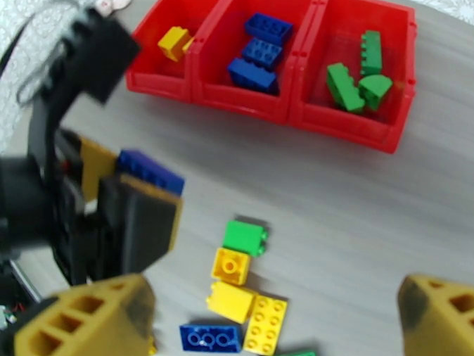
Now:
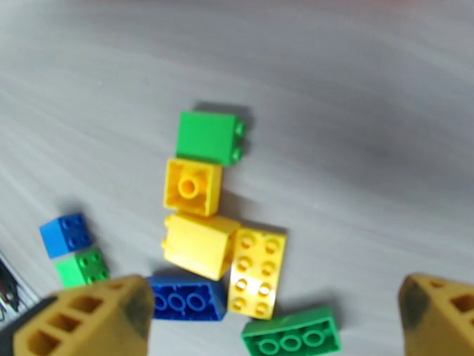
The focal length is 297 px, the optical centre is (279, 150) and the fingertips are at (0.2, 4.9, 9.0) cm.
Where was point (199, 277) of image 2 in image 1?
[229, 321]
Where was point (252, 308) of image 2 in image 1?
[260, 347]
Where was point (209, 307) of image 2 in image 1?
[231, 344]
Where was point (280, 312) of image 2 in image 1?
[279, 352]
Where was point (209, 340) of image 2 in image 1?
out of view
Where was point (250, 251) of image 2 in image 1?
[264, 309]
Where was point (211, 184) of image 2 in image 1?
[244, 266]
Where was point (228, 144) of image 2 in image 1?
[256, 243]
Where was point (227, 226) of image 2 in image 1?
[251, 292]
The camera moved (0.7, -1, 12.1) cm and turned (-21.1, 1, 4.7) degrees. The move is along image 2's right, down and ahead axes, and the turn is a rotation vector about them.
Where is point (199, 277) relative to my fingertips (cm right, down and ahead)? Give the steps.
In image 1: (229, 321)
Lens distortion: too large to triangulate
Depth: about 18.9 cm
Right of the camera: about -5.7 cm
Down from the camera: about 9.0 cm
From the fingertips = (right, down, depth) - fingertips = (-5.7, 9.0, 18.9) - (0.2, 4.9, 9.0) = (-5.9, 4.1, 9.9) cm
Between the fingers? no
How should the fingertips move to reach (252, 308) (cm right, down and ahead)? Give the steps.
In image 1: (260, 347)
Lens distortion: too large to triangulate
Depth: about 18.1 cm
Right of the camera: about -1.9 cm
Down from the camera: about 10.9 cm
From the fingertips = (right, down, depth) - fingertips = (-1.9, 10.9, 18.1) - (0.2, 4.9, 9.0) = (-2.1, 6.0, 9.1) cm
Between the fingers? no
